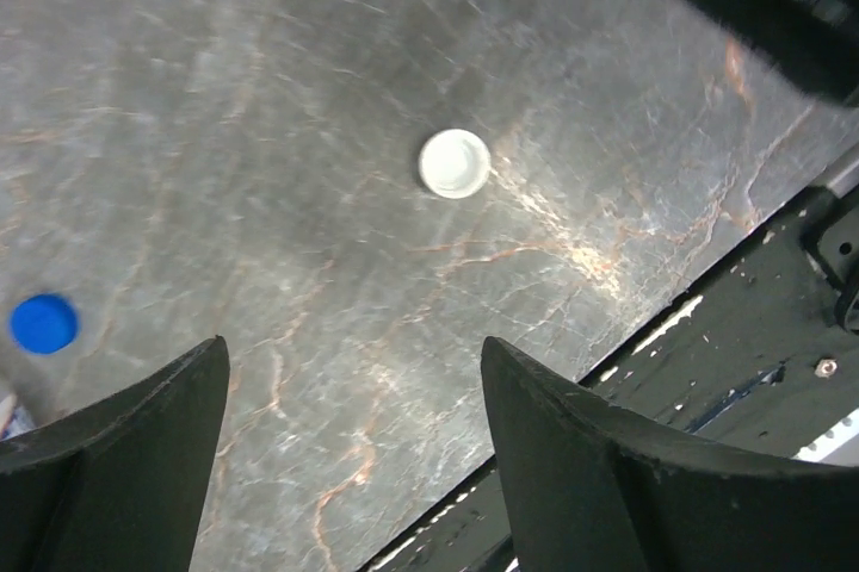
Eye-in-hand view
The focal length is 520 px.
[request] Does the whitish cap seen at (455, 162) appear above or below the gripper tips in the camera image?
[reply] above
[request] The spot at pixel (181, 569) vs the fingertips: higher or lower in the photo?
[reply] lower
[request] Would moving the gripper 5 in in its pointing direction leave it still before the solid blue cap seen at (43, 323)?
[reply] nope
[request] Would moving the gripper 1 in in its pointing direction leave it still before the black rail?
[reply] yep
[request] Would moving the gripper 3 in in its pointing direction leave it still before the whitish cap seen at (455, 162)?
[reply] yep
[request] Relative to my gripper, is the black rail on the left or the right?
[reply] right
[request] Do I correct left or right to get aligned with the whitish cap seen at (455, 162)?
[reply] right
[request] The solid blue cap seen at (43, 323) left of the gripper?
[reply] yep
